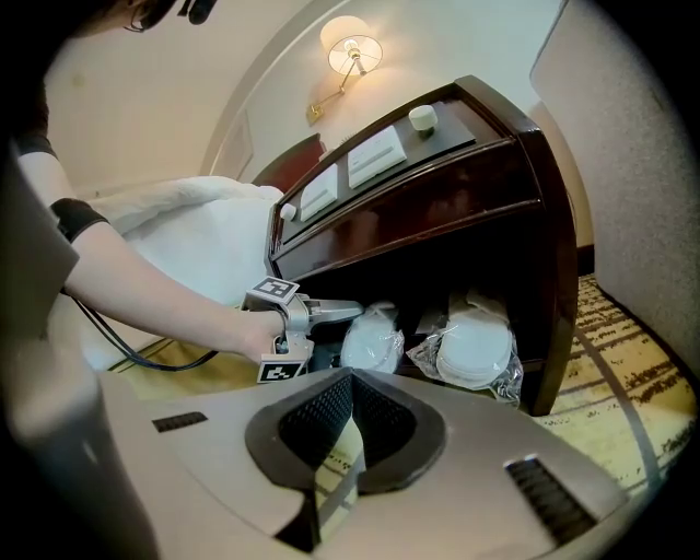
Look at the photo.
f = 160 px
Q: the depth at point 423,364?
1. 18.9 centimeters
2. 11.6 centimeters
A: 1
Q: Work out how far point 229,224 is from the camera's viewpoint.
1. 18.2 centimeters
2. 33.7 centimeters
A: 2
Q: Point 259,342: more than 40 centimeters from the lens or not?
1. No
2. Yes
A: 1
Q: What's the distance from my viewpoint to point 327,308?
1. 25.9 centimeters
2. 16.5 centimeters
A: 1
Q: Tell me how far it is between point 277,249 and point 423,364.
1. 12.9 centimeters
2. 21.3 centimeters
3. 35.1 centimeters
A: 3
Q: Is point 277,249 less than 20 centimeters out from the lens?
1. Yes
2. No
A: 2
